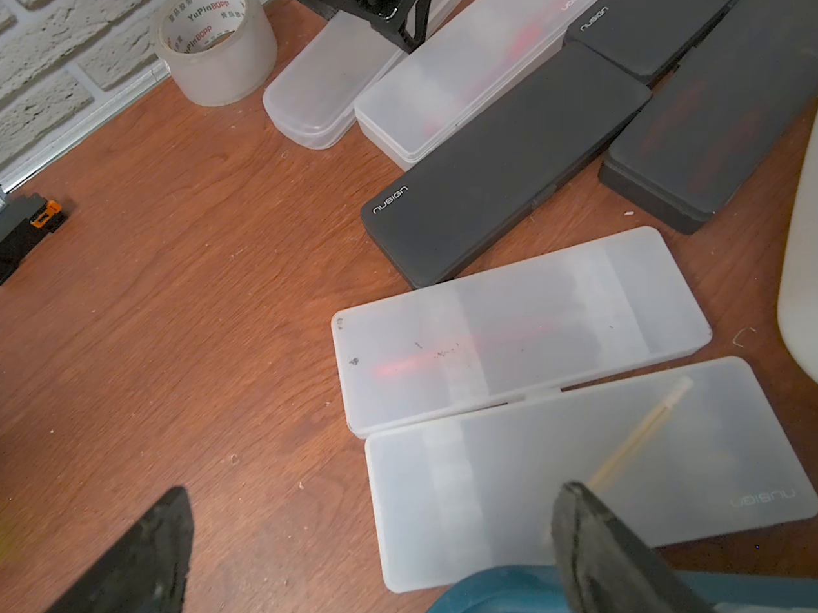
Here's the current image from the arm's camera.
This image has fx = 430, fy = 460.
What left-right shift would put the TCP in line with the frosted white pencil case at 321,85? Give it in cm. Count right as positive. -4.7
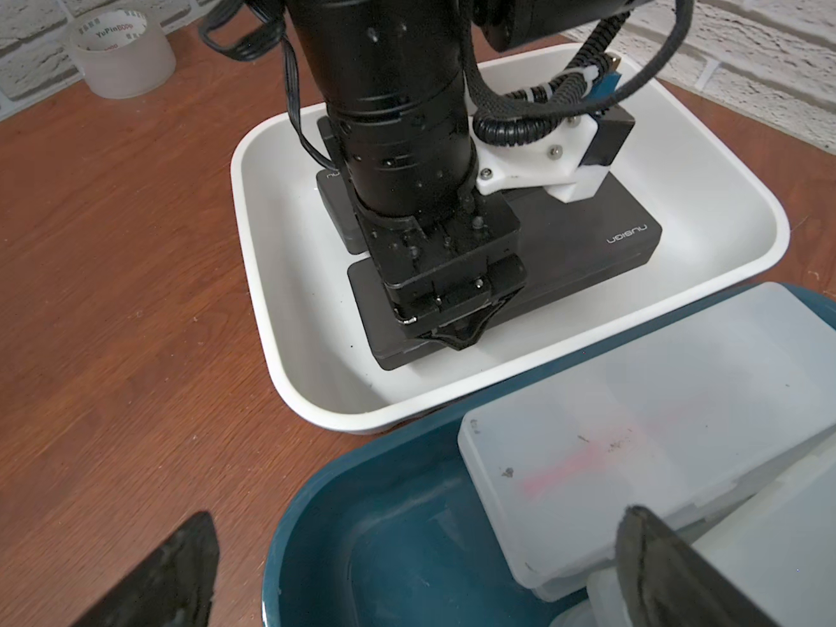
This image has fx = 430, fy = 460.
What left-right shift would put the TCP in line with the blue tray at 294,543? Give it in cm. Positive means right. -6.2
